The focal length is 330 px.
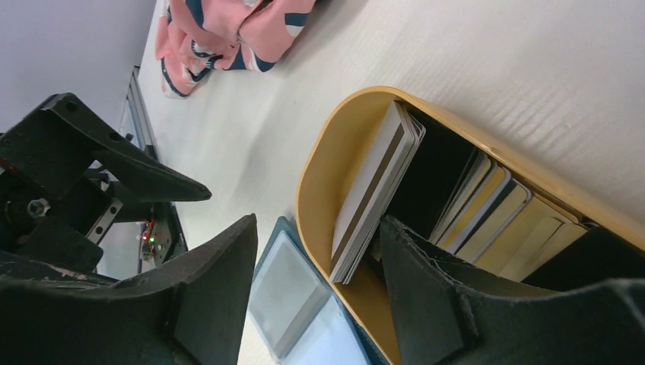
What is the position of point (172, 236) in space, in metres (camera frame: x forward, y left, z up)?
(0.453, 0.205, -0.073)

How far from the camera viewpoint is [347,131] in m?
0.183

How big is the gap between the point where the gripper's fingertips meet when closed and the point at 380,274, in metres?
0.057

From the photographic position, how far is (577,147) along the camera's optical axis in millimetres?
133

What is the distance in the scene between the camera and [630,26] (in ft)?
0.400

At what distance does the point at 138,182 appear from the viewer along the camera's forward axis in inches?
10.11

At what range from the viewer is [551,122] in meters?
0.139

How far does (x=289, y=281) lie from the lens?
0.252 meters

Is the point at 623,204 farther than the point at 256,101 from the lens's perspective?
No

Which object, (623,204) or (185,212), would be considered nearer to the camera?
(623,204)

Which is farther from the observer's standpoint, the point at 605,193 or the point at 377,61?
the point at 377,61

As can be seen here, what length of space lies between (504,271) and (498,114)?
0.073m

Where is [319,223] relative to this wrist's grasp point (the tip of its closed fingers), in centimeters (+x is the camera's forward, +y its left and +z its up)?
(4.8, -0.1, -0.7)

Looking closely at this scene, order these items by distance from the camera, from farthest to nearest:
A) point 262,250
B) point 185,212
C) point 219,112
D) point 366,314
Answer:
point 185,212 > point 219,112 > point 262,250 > point 366,314

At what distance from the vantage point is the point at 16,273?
0.593 ft

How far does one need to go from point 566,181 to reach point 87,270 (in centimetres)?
30.3

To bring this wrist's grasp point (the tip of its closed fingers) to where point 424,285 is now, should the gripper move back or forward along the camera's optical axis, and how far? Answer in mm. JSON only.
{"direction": "back", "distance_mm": 63}

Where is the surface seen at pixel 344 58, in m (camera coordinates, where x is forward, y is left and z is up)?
(0.229, -0.017, 0.087)

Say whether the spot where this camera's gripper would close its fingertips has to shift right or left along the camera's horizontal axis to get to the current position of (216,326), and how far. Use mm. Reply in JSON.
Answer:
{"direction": "left", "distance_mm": 28}

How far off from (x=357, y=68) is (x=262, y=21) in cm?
7.1

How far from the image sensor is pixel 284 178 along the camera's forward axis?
279 millimetres

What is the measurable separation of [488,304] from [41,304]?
63 millimetres

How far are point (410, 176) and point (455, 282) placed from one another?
9.5cm

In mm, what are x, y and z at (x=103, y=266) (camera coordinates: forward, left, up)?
(842, 562, -214)

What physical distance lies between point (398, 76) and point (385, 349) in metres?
0.148

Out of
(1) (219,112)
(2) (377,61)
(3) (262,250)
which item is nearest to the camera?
(2) (377,61)

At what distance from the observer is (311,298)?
236mm
